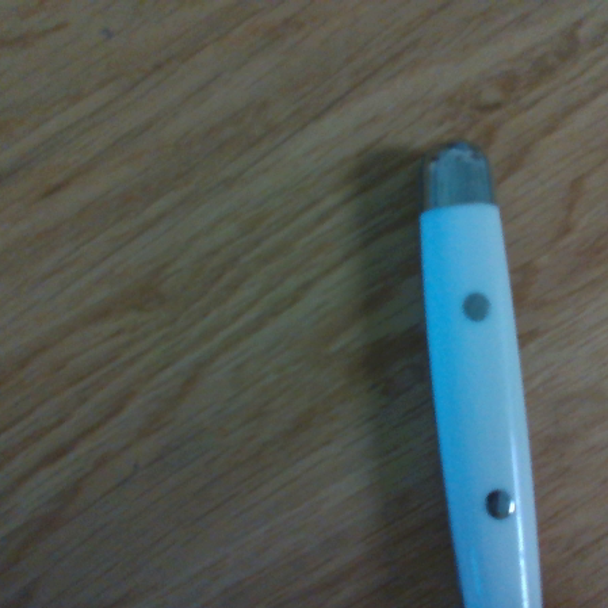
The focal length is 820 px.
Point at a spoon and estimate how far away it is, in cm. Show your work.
Pixel: (482, 406)
Edge pixels: (434, 403), (523, 393)
Span in the image = √((523 - 434)² + (403 - 393)²) = 90 px
True span ≈ 1.5 cm
Distance from the camera = focal length × true span / span in the image = 820 × 1.5 / 90 = 13.7 cm
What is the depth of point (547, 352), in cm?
15.9
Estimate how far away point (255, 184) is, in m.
0.158
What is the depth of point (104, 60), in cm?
15.9
